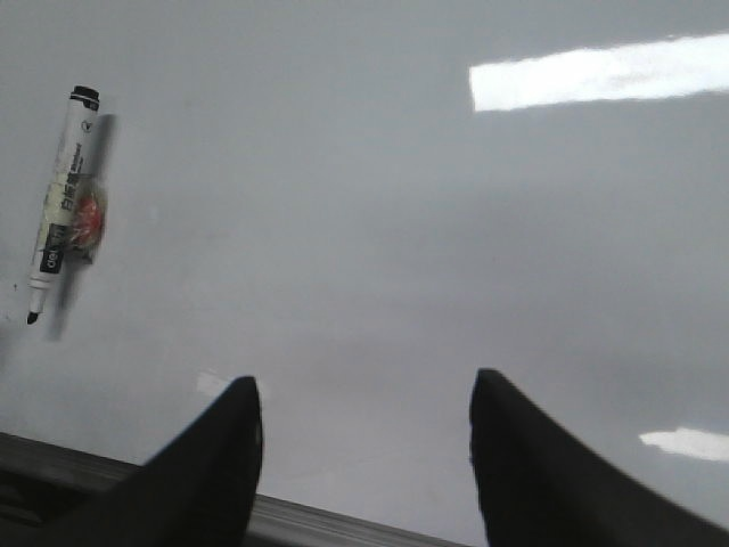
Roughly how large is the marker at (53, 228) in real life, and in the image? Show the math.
Actual span ≈ 14.7 cm
Edge pixels: (31, 322), (88, 88)
Span in pixels = √((88 - 31)² + (322 - 88)²) = 241 px
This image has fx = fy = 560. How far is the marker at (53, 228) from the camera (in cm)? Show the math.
Distance = focal length × actual span / span in pixels = 560 × 14.7 / 241 = 34.2 cm
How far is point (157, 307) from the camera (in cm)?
32.7
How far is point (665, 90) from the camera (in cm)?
24.5
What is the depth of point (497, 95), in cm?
27.1
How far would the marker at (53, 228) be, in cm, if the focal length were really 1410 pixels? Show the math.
Distance = focal length × actual span / span in pixels = 1410 × 14.7 / 241 = 86.0 cm
